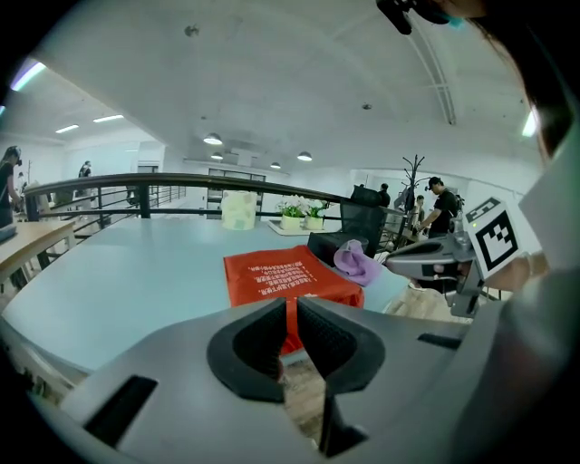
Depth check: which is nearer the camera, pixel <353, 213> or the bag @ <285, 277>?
The bag @ <285, 277>
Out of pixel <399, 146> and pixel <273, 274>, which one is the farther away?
Pixel <399, 146>
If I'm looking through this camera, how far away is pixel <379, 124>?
2.88 metres
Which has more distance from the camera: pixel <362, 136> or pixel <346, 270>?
Pixel <362, 136>
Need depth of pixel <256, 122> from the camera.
3.67 metres
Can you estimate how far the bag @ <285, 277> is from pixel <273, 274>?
0.03 metres
